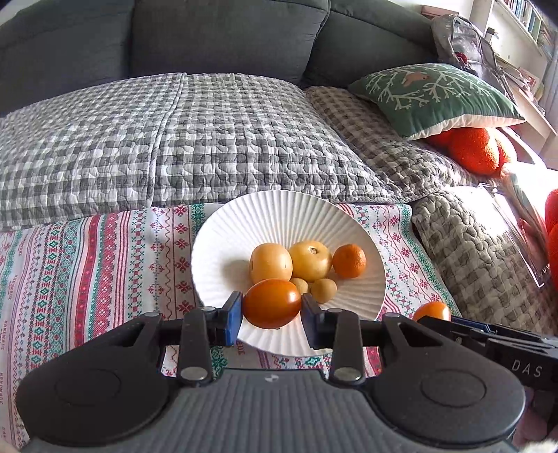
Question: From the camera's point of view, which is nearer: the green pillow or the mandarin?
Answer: mandarin

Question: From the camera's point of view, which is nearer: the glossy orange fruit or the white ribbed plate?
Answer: glossy orange fruit

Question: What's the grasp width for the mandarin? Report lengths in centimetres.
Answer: 3.7

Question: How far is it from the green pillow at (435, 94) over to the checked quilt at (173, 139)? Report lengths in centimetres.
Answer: 50.7

